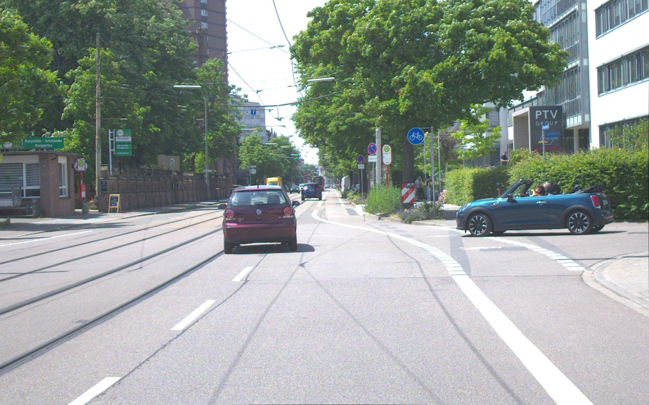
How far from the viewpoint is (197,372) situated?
9.61 meters

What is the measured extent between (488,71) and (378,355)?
31409 mm

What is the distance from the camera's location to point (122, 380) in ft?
30.3

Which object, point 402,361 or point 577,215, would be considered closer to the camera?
point 402,361

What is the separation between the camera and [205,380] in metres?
9.15

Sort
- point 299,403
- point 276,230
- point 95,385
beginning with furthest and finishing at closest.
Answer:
1. point 276,230
2. point 95,385
3. point 299,403

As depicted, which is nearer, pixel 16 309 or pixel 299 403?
pixel 299 403

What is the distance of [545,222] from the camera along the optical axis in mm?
28169

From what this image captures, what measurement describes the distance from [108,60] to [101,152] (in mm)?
6013

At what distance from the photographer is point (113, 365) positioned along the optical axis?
32.6 feet

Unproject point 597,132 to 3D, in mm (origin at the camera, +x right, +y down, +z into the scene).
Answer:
(16577, -3929, 69873)

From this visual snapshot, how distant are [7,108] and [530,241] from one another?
2947cm

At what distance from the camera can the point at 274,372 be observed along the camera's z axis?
963cm

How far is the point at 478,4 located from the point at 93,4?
41.5 metres

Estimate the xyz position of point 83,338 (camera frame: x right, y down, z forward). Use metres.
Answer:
(-2.42, 1.42, 11.77)

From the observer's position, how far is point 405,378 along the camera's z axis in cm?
938

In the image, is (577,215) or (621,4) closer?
(577,215)

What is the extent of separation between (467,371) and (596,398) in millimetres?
1547

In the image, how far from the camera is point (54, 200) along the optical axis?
198 feet

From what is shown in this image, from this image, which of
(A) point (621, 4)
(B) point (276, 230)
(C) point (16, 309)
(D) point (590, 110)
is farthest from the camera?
(D) point (590, 110)

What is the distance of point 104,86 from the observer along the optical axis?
75.1 m

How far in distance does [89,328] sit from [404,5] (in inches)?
1216

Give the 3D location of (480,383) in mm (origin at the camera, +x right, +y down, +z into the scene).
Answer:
(1247, 1445, 9111)
